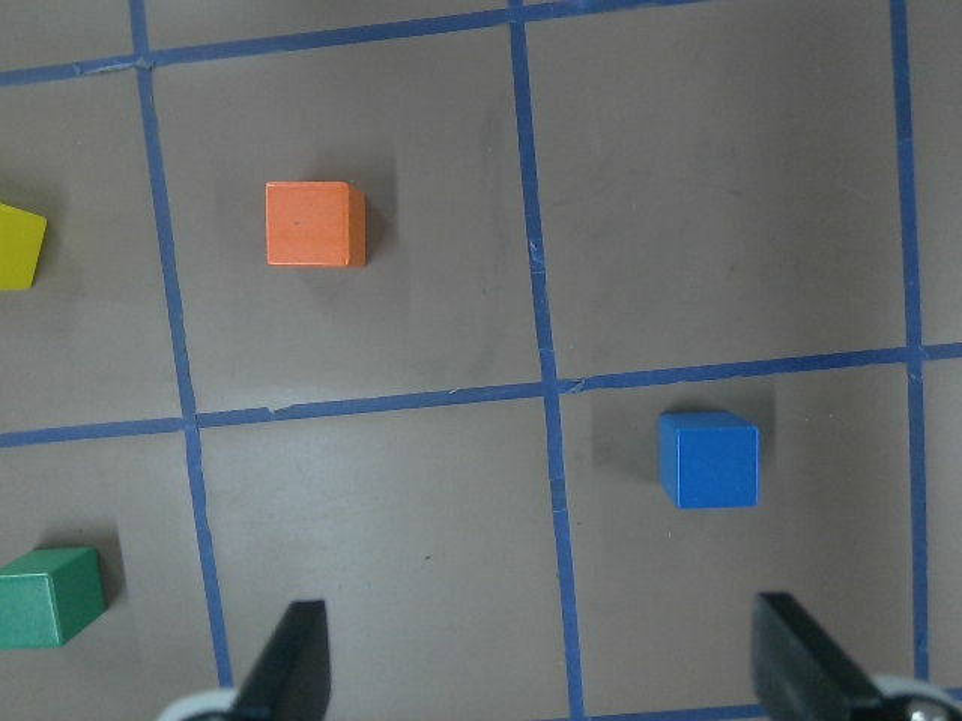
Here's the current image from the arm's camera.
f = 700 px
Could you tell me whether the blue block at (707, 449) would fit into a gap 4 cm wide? no
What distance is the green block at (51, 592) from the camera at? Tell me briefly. It's 43.8 cm away.
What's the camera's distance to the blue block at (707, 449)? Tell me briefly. Approximately 41.4 cm.
